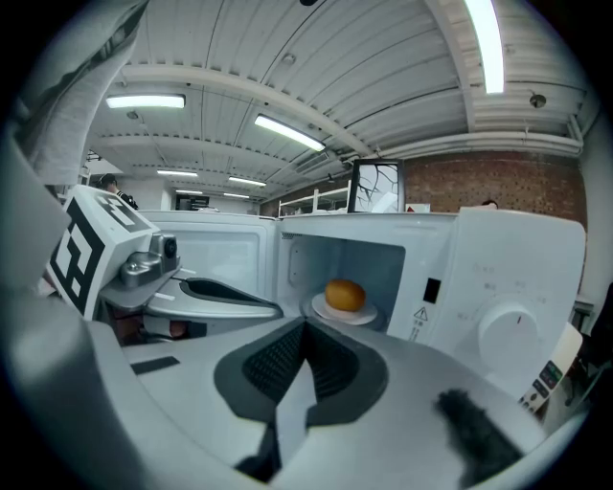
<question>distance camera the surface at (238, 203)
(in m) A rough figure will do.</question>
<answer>4.06 m</answer>
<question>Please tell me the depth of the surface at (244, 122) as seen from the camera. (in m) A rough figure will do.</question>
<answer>1.88 m</answer>
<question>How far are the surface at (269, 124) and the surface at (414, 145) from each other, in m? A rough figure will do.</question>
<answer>2.09 m</answer>
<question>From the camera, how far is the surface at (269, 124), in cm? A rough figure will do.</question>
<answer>157 cm</answer>
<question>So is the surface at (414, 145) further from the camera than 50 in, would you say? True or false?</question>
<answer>true</answer>
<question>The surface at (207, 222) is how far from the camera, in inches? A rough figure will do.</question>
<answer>10 in</answer>
